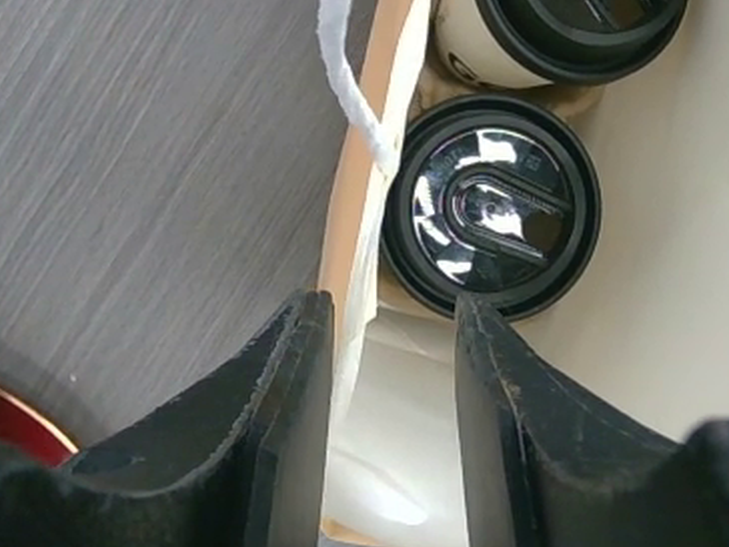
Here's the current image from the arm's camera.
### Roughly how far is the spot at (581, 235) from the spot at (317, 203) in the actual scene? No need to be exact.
About 16 cm.

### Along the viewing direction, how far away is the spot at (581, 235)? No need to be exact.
About 29 cm.

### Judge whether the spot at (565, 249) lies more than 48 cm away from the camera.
No.

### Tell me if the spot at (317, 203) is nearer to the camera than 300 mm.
No.

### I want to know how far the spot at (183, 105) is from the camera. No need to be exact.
About 40 cm.

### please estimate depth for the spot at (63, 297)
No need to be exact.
About 41 cm.

